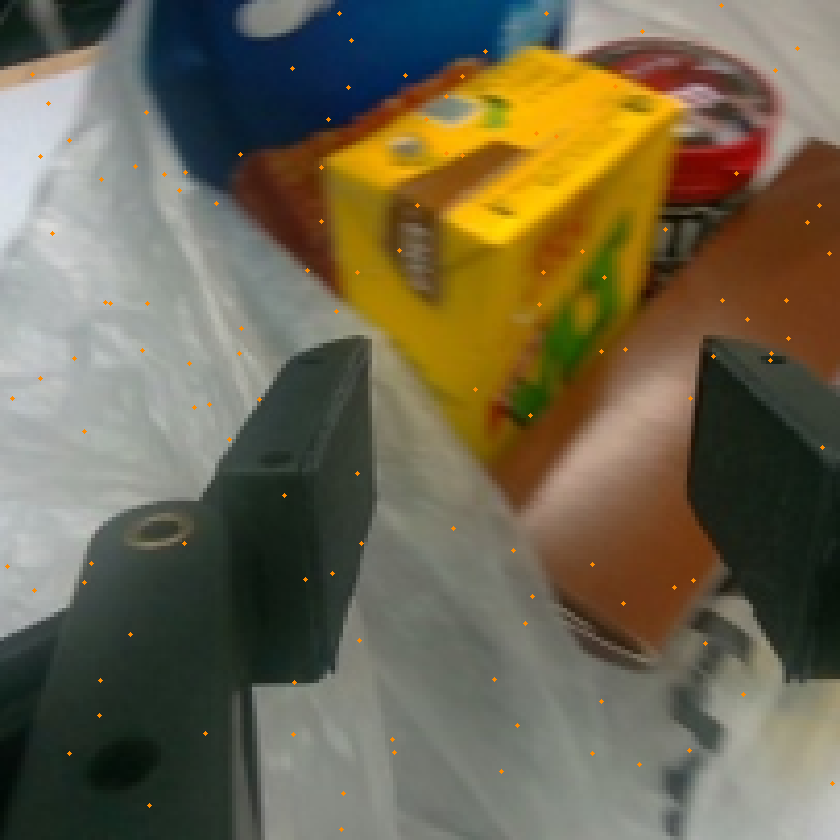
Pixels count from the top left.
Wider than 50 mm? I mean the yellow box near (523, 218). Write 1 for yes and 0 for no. 1
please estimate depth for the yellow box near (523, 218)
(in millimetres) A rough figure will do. About 128 mm from the camera.
